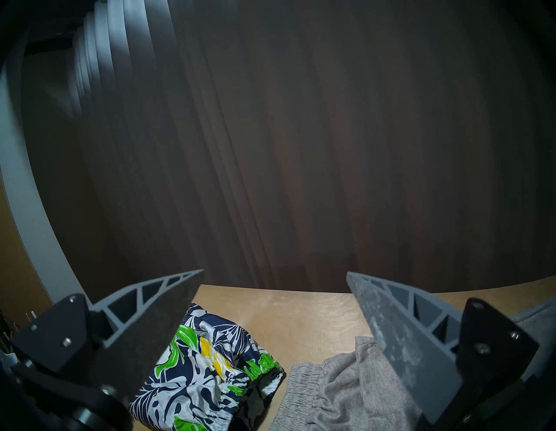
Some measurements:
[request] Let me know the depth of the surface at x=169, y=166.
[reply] 1244 mm
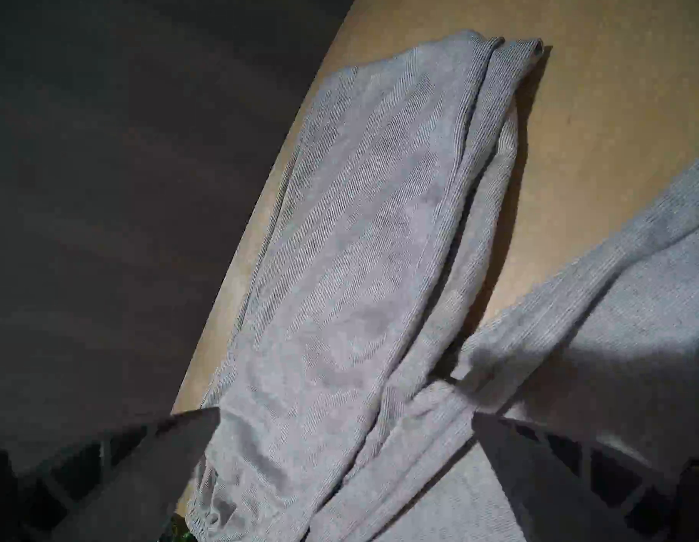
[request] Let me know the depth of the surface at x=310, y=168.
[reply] 357 mm
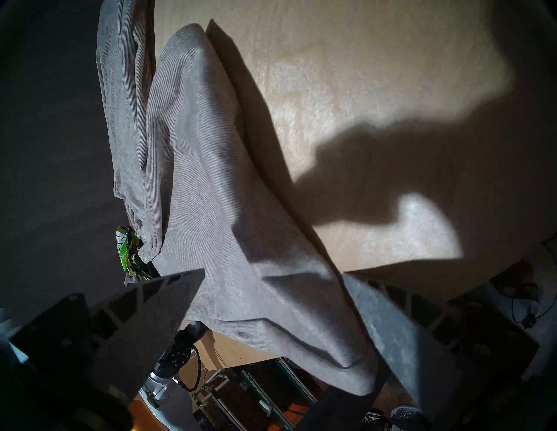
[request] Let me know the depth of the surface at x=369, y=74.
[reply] 73 mm
